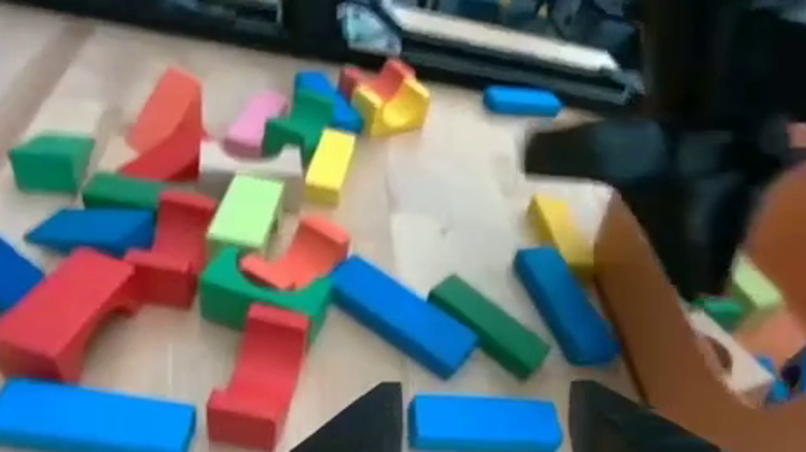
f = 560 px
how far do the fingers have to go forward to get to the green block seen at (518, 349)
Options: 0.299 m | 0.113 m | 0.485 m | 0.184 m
0.184 m
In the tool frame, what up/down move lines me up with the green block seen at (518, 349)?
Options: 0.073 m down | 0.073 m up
0.073 m down
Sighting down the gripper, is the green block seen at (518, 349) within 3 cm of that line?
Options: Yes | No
No
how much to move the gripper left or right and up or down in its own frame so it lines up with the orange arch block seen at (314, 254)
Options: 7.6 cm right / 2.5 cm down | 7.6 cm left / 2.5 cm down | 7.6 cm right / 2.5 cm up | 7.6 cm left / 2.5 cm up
7.6 cm left / 2.5 cm down
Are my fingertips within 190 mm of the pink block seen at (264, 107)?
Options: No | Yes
No
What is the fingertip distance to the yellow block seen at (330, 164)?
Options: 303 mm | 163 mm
303 mm
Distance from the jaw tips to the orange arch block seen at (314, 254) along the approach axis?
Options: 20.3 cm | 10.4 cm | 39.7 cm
20.3 cm
